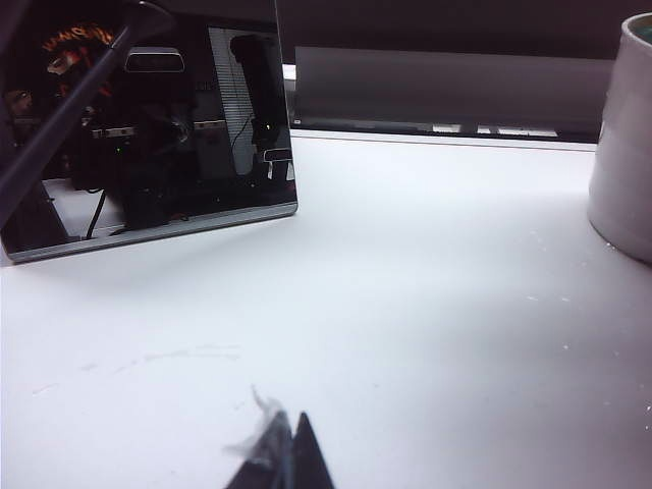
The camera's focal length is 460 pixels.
Distance the end effector must still advance to draw level with the white pot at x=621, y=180?
=> 22.5 cm
Does the end effector need a leftward or rightward shift to align with the white pot?
=> right
